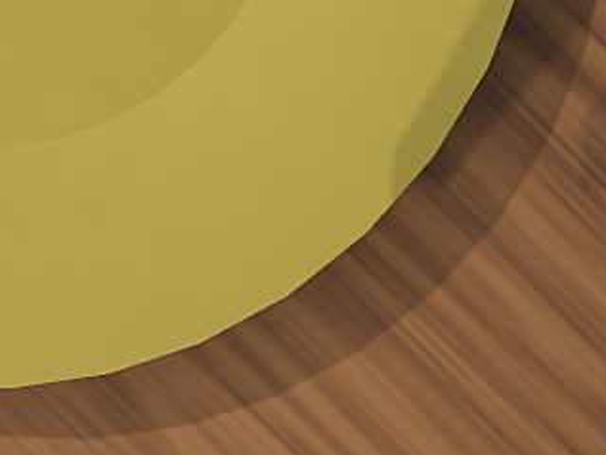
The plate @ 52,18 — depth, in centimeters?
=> 21.4 centimeters
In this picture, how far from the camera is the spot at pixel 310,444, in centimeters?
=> 22.9 centimeters
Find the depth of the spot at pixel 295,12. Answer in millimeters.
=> 207 millimeters
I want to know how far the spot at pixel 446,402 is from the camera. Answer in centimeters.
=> 22.5 centimeters
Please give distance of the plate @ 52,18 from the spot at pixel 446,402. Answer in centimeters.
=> 13.1 centimeters
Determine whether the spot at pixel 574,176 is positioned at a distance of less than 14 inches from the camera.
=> yes
